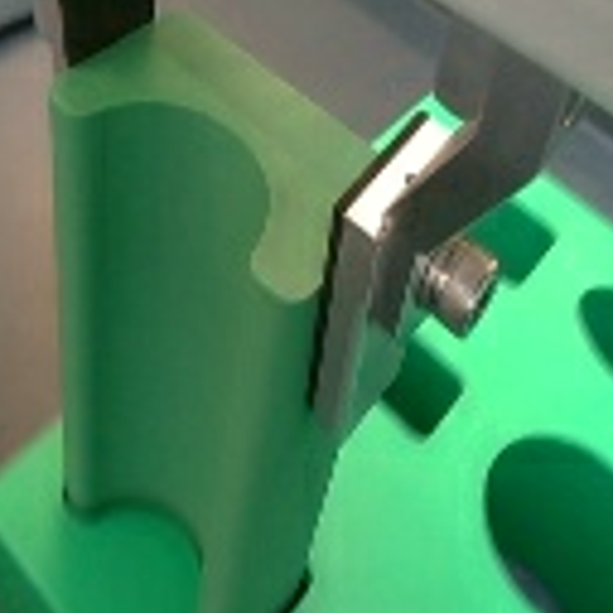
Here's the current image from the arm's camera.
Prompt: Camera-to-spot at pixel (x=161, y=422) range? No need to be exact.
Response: about 0.18 m

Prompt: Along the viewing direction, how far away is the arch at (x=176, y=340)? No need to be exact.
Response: about 0.16 m

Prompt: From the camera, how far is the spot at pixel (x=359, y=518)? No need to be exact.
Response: about 0.21 m

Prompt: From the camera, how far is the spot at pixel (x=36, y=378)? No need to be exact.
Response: about 0.27 m

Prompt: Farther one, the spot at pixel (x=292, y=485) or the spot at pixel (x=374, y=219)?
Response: the spot at pixel (x=292, y=485)

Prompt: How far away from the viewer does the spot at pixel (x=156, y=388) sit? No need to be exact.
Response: about 0.17 m

